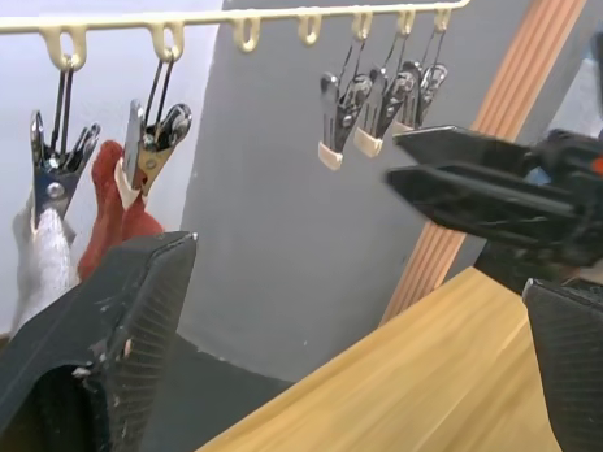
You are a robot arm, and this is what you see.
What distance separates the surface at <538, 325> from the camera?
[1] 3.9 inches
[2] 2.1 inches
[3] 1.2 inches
1
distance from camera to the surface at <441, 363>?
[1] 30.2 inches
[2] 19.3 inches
2
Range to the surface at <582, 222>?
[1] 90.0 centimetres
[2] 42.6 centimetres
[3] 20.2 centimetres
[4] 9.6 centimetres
3
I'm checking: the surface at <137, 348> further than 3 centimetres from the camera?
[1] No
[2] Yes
2
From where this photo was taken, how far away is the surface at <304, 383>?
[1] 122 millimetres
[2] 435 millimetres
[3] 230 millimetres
2
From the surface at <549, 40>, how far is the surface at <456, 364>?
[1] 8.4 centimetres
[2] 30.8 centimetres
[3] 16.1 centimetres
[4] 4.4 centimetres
2
